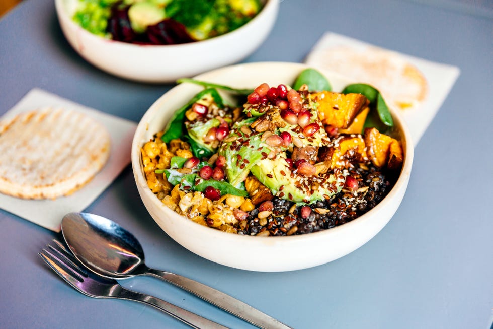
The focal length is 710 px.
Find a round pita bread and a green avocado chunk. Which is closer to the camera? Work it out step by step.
Round pita bread: at (376, 72), depth ≈ 61.3 cm
Green avocado chunk: at (296, 182), depth ≈ 46.4 cm
Comparison: 46.4 < 61.3
Answer: green avocado chunk
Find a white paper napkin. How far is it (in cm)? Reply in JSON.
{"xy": [428, 70], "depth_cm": 61.6}
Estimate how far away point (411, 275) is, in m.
0.481
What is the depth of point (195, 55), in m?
0.569
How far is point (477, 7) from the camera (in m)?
0.684
